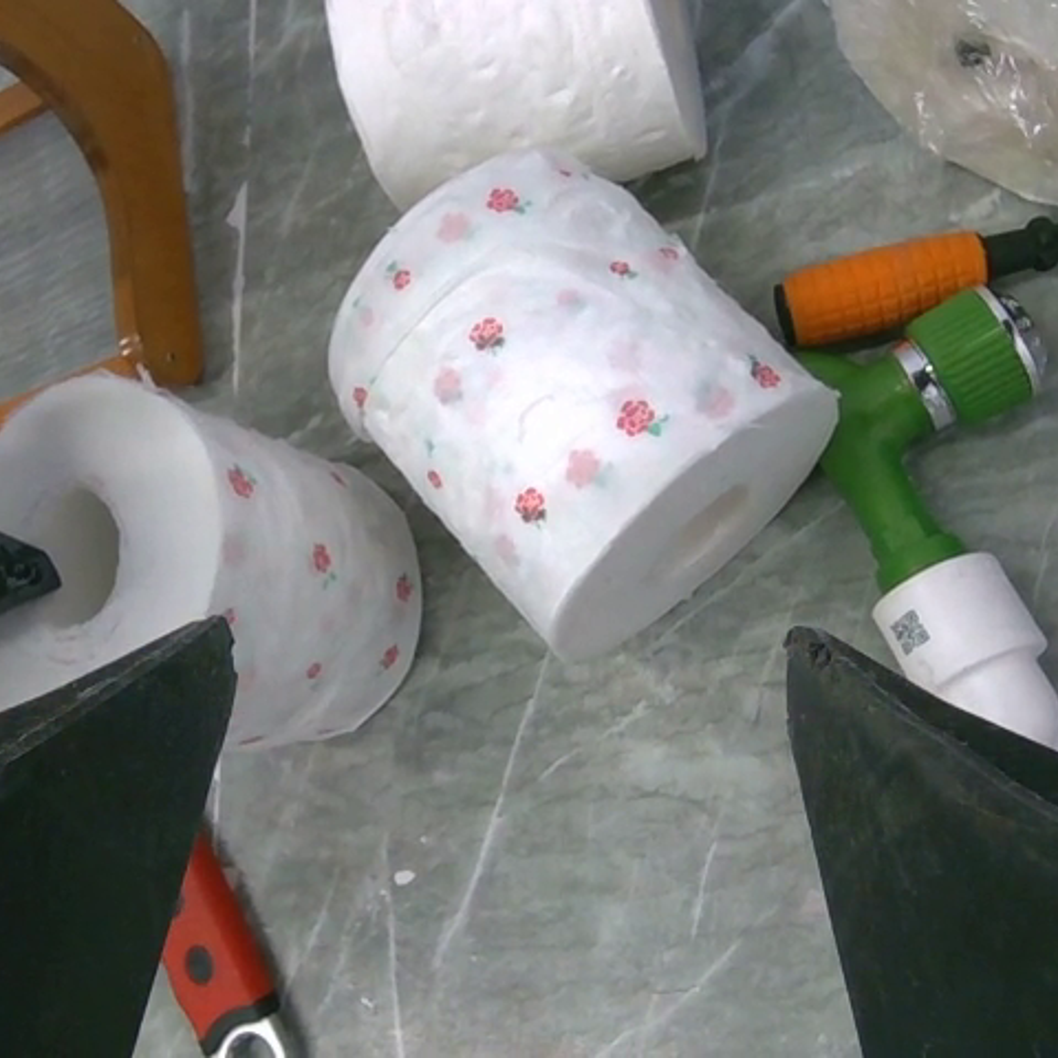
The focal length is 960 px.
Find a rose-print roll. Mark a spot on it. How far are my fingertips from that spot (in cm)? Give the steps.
Where the fingertips would meet: pixel (500, 645), depth ~ 14.9 cm
Rose-print roll: pixel (600, 419), depth ~ 24.1 cm
Forward = object depth - fingertip depth = 24.1 - 14.9 = 9.2 cm
Right of the fingertips ~ 2.2 cm
Down from the fingertips ~ -4.5 cm
Straight-line distance = sqrt(forward**2 + right**2 + down**2) = sqrt(9.2**2 + 2.2**2 + (-4.5)**2) = 10.5 cm
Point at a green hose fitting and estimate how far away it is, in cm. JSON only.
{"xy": [964, 364], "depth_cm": 27.9}
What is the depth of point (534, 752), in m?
0.34
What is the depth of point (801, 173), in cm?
34.4
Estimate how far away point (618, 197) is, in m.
0.28
